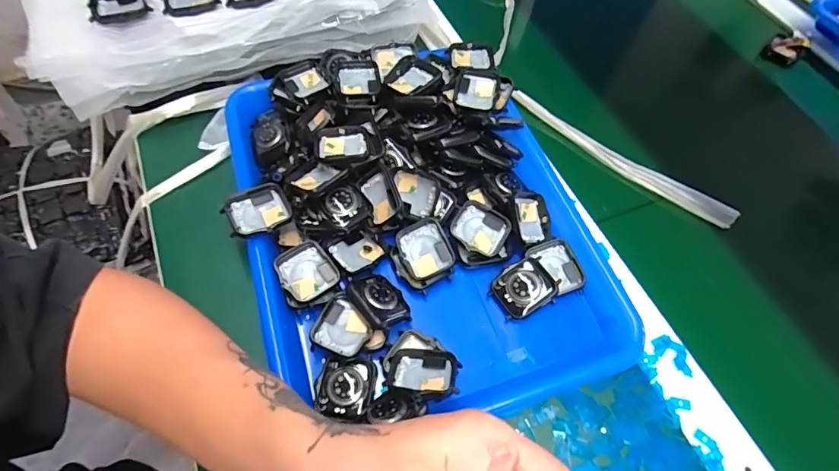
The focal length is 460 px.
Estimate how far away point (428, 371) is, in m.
0.302
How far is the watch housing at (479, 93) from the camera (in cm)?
40.5
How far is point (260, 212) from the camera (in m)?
0.334
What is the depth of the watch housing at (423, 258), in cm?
35.1
